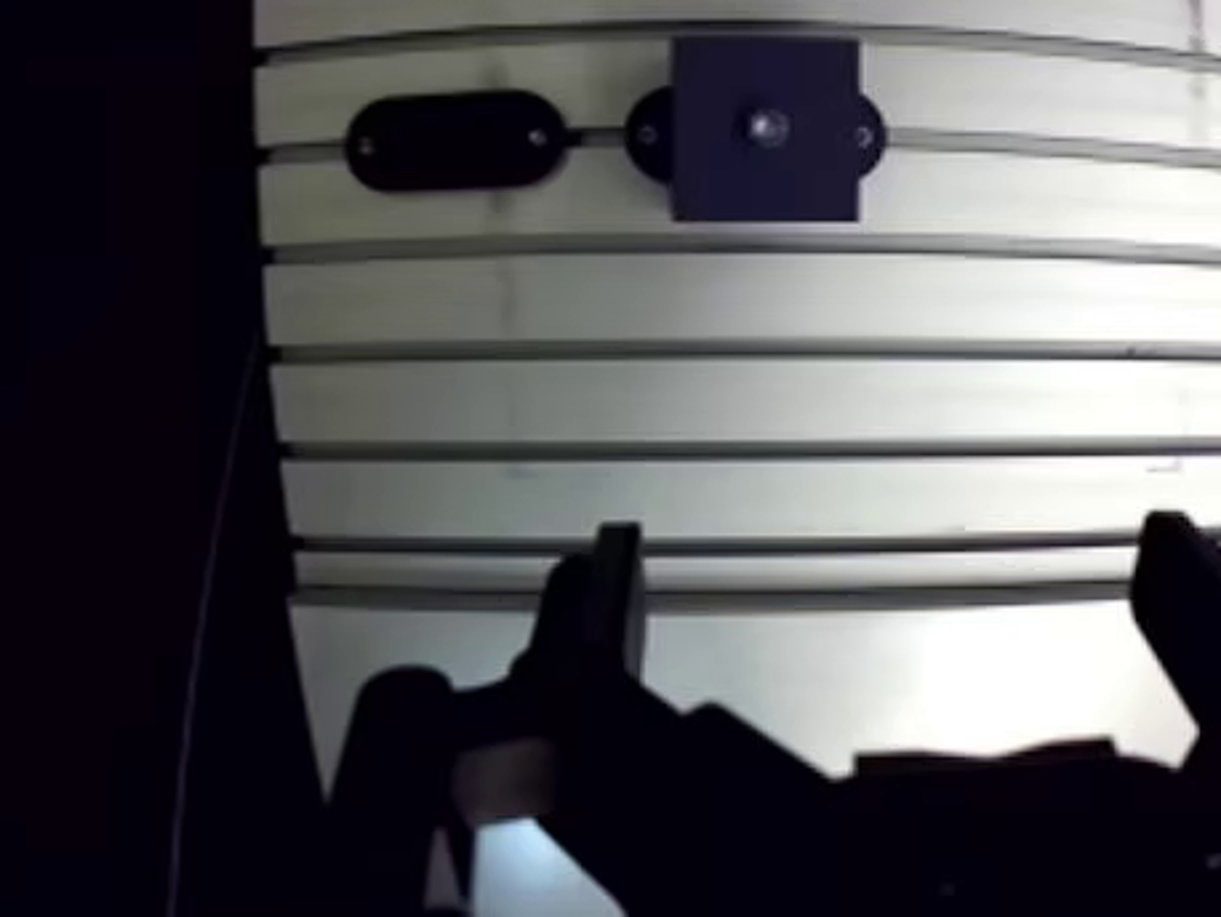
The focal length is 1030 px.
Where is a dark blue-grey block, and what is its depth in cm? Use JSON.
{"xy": [766, 163], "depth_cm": 39.5}
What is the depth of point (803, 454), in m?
0.499
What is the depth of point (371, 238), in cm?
46.8
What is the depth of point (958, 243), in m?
0.479
